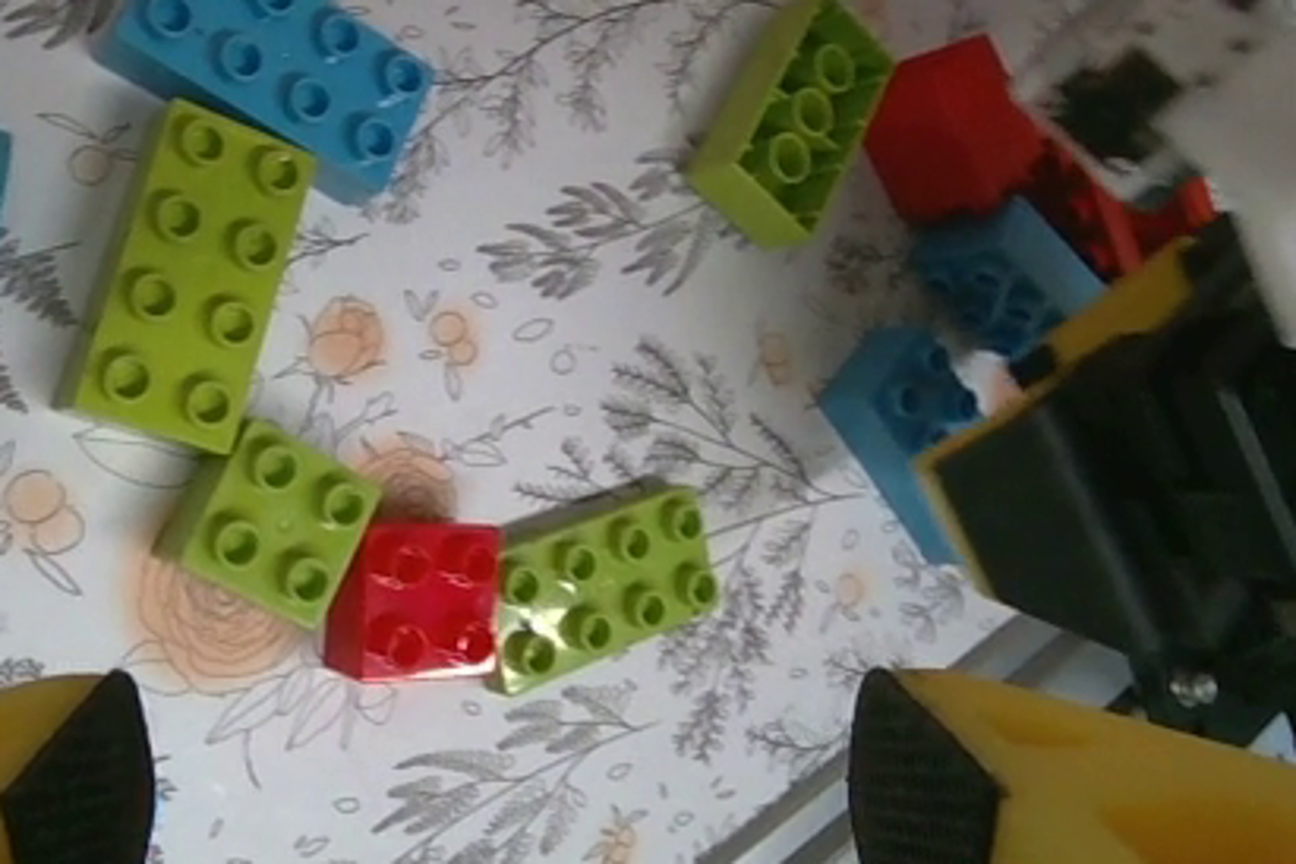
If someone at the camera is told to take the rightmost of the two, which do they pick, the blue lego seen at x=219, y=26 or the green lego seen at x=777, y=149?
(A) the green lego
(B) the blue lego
(A) the green lego

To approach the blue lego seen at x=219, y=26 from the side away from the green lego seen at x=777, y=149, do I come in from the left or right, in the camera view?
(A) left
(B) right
(A) left

